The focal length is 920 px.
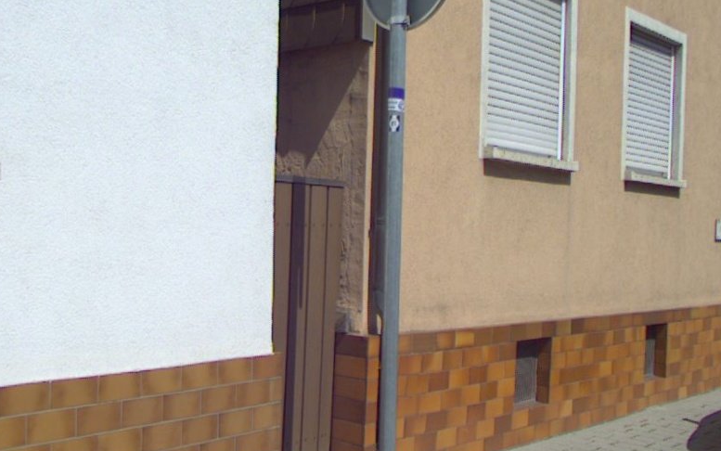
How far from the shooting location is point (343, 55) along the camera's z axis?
5.52 metres

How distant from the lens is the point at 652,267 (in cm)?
889

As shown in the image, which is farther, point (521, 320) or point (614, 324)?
point (614, 324)

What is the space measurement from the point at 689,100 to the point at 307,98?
517 cm

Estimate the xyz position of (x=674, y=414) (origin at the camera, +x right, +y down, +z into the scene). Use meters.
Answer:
(2.60, 1.54, 8.38)

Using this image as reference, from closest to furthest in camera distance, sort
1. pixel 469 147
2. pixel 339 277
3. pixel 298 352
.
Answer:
1. pixel 298 352
2. pixel 339 277
3. pixel 469 147

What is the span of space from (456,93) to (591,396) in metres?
2.91

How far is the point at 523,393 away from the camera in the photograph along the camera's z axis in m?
7.00

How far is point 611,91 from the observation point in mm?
8104

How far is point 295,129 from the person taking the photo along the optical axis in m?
5.73

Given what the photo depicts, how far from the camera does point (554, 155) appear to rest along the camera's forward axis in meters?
7.09

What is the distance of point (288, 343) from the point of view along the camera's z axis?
504 cm

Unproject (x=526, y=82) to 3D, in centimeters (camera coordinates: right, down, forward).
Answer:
(117, -100, 704)

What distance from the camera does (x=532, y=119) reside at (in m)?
7.07

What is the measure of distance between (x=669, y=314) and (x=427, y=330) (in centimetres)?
406

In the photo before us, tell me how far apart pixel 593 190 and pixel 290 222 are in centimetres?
363

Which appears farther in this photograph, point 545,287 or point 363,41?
point 545,287

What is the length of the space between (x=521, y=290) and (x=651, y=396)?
2.55 m

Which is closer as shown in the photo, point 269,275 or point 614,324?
point 269,275

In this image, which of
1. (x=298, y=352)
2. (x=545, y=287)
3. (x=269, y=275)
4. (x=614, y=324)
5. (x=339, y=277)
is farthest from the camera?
(x=614, y=324)

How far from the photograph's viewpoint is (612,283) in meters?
8.21

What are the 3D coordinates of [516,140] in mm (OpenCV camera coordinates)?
(1080, -576, 6906)

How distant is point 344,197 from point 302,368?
3.25ft
